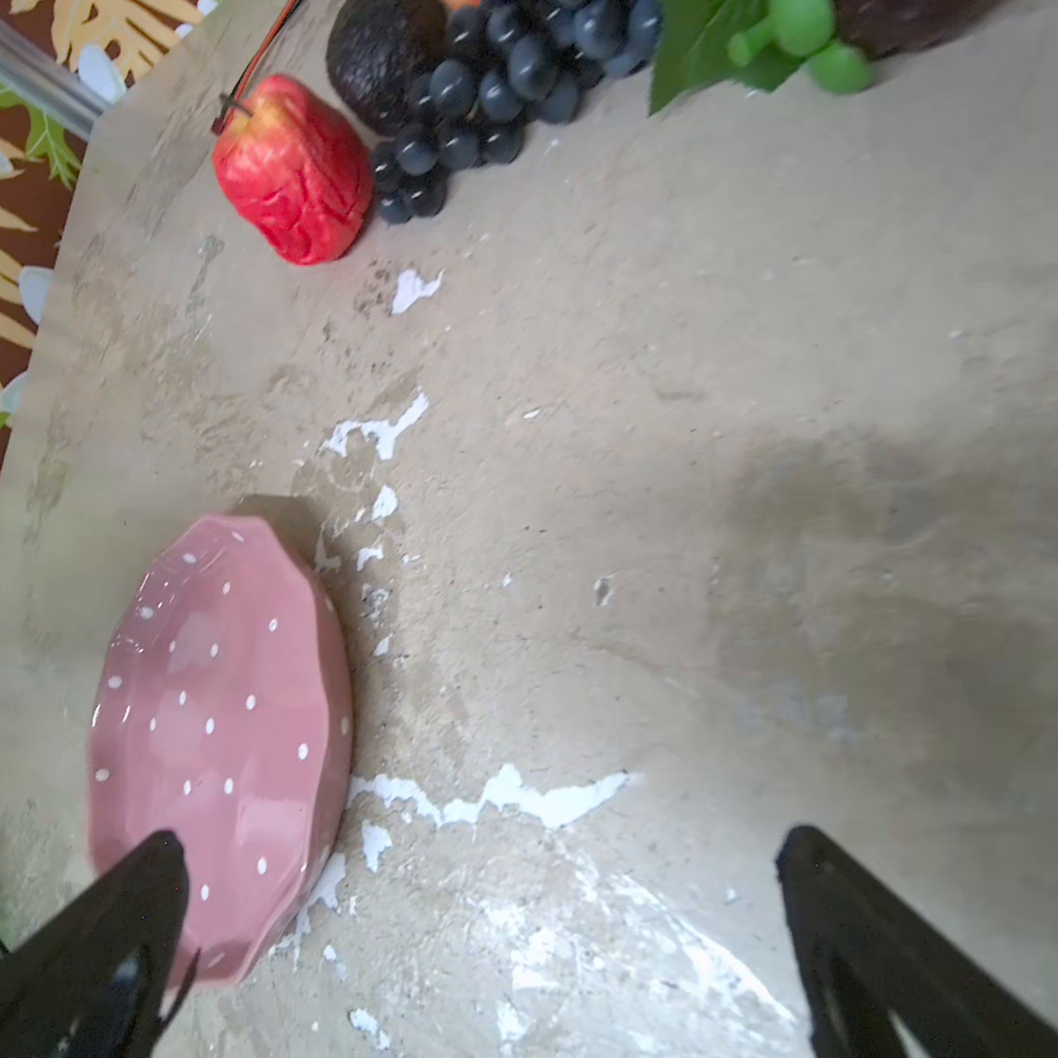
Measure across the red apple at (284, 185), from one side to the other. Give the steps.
True span ≈ 6.3 cm
Edges: (250, 220), (347, 123)
Span in the image = √((347 − 250)² + (220 − 123)²) = 137 px
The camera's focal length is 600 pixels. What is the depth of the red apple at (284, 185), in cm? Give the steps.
Distance = focal length × true span / span in the image = 600 × 6.3 / 137 = 27.6 cm
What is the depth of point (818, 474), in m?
0.16
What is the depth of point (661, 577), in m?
0.18
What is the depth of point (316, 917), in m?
0.24
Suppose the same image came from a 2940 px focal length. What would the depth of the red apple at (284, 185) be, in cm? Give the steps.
Distance = focal length × true span / span in the image = 2940 × 6.3 / 137 = 135.2 cm
